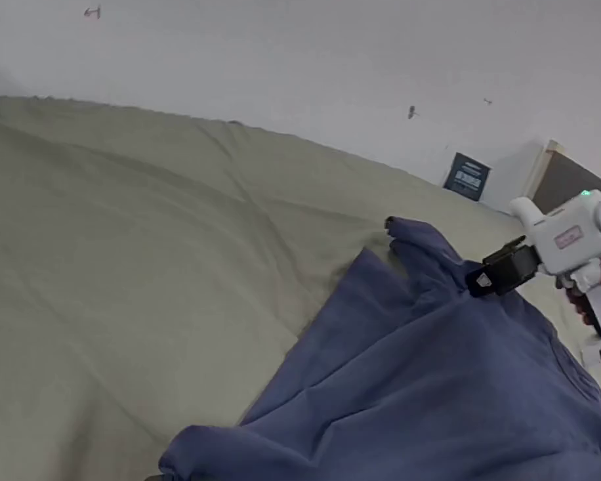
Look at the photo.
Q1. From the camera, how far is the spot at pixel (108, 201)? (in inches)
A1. 14.7

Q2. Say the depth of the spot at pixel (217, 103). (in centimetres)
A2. 105.4

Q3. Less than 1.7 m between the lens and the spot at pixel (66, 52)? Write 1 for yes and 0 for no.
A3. 1

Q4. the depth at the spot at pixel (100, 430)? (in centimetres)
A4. 16.2

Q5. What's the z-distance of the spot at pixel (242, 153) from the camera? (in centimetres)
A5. 71.1

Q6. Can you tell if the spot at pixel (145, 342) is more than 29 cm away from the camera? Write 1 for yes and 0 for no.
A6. 0

